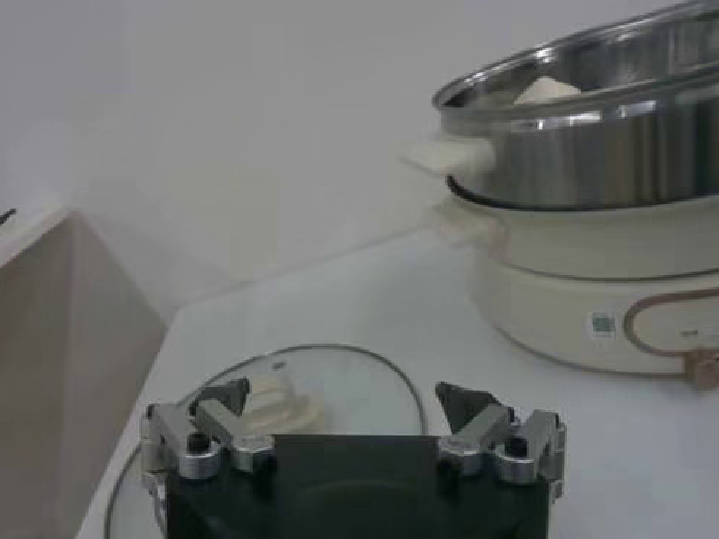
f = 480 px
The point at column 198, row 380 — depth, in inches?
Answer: 21.7
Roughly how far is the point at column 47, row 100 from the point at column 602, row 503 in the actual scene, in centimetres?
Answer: 74.7
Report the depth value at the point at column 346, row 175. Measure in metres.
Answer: 0.695
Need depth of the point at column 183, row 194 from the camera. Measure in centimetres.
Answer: 68.4
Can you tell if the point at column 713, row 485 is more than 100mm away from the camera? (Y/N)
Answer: Y
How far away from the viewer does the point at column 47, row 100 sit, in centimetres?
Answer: 61.4
